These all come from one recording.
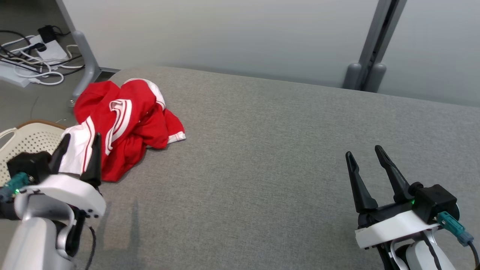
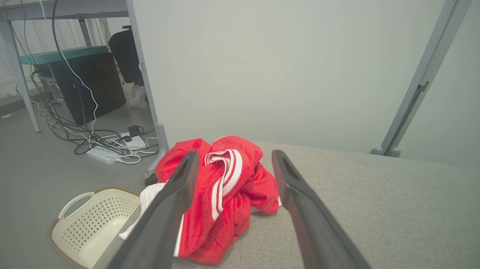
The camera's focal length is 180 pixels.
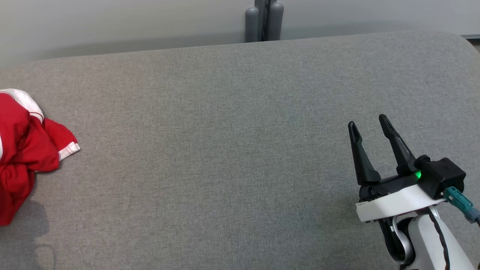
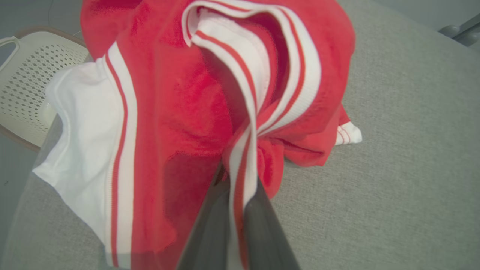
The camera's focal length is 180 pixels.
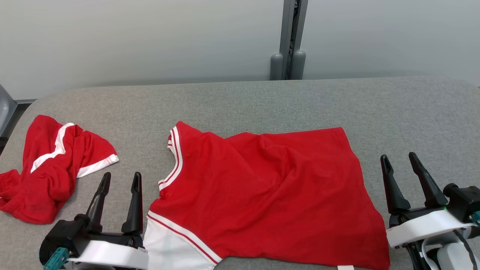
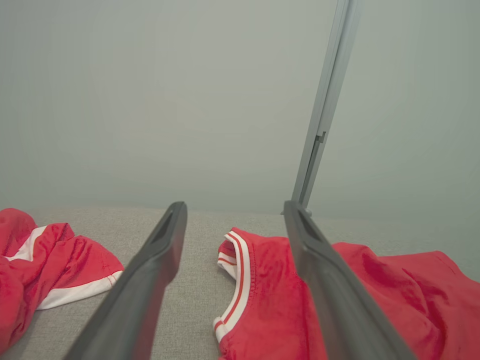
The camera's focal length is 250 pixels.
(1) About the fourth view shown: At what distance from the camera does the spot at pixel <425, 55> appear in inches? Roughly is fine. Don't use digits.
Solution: Nine inches.
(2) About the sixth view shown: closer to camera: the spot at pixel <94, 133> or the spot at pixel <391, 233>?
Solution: The spot at pixel <391, 233>.
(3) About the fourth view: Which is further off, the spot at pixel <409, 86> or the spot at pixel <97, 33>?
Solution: The spot at pixel <409, 86>.
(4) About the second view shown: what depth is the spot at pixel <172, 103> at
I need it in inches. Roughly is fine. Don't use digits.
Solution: Thirty-one inches.
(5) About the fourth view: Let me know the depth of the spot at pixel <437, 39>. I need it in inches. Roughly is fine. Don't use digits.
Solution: Ten inches.
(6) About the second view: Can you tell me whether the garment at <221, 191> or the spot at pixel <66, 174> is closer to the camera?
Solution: The garment at <221, 191>.
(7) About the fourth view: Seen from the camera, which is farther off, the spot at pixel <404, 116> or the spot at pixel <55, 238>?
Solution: The spot at pixel <404, 116>.
